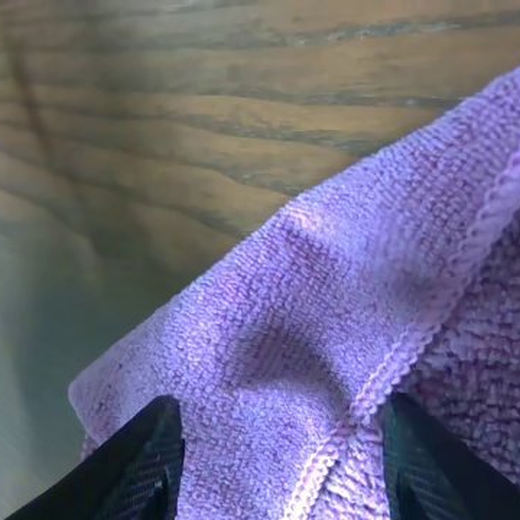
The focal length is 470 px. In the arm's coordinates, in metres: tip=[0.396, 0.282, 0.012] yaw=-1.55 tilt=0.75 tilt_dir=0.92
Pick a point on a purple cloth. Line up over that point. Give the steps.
Purple cloth: at (426, 289)
Spot straight below the gripper: (319, 409)
Gap right in the picture ~ 0.025 m
Gap up in the picture ~ 0.028 m
Picture right, in the arm's axes = (cos(yaw), sin(yaw)) = (cos(-1.55), sin(-1.55)) = (0.021, -1.000)
Picture up, in the arm's axes = (-sin(yaw), cos(yaw)) = (1.000, 0.021)
Move = gap right * picture right + gap up * picture up = 0.025 * (0.021, -1.000) + 0.028 * (1.000, 0.021) = (0.029, -0.024) m
Goal = tip + move = (0.396, 0.282) + (0.029, -0.024) = (0.425, 0.258) m
Distance to move = sqrt(0.029**2 + (-0.024)**2) = 0.038 m
Lined up to begin with (within 0.02 m)? 0.038 >= 0.02, so no
